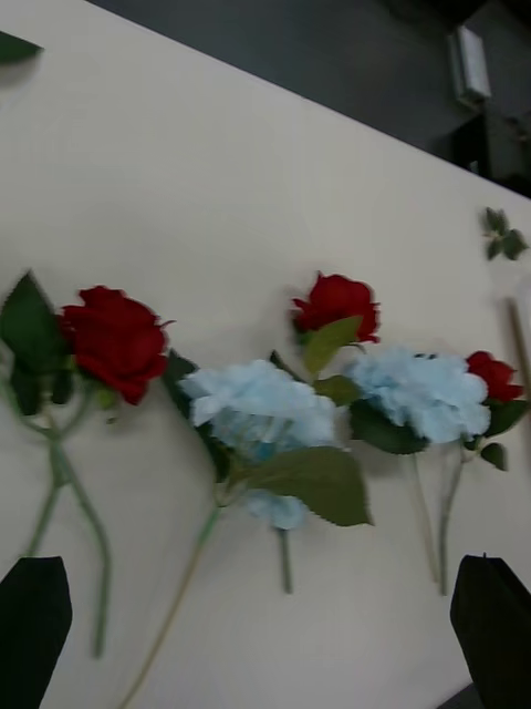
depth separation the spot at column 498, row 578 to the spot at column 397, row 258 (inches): 19.5
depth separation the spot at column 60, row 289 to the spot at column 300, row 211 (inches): 6.3
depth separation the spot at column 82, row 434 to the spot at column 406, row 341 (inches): 9.2
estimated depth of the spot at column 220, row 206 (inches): 17.3
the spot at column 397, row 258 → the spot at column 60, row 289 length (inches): 16.8
